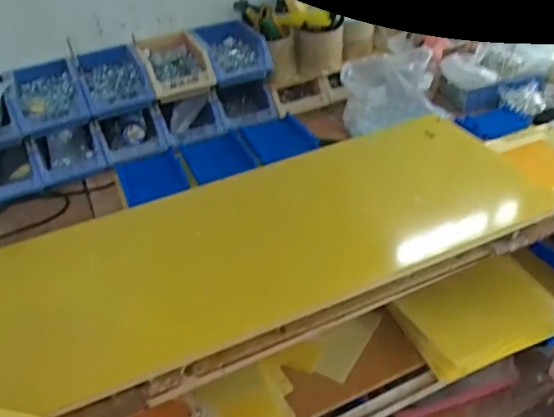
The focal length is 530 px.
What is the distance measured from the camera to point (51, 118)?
995mm

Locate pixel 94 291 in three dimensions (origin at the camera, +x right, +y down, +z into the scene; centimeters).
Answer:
(-23.3, 10.7, 67.9)

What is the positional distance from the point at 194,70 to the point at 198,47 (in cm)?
5.4

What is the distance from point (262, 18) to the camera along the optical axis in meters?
1.11

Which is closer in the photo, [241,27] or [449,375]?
[449,375]

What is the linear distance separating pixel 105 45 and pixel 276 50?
1.224ft

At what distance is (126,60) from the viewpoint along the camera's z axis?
117.8 cm

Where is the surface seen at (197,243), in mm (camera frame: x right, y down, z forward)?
(-113, 50, 760)

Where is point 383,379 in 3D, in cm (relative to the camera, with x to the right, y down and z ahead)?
(22.5, 35.9, 111.4)

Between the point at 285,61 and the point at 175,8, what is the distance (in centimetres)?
28.5

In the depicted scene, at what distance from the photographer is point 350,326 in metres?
1.19

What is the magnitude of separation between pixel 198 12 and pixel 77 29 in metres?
0.28

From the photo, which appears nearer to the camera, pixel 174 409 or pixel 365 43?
pixel 174 409

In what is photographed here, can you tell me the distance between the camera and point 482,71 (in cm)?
111.9

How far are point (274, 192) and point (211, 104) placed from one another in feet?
1.36

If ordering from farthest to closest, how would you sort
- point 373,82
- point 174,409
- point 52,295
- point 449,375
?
point 373,82
point 449,375
point 174,409
point 52,295

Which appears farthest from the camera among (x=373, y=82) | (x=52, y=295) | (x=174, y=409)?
(x=373, y=82)

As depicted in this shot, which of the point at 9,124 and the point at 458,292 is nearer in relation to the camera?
the point at 9,124

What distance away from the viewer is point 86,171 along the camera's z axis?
1.08 m

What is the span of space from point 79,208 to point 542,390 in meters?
1.29

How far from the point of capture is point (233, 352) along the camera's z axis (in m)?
0.69

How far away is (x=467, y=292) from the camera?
1268 mm

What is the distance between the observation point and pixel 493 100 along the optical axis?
1.17 metres
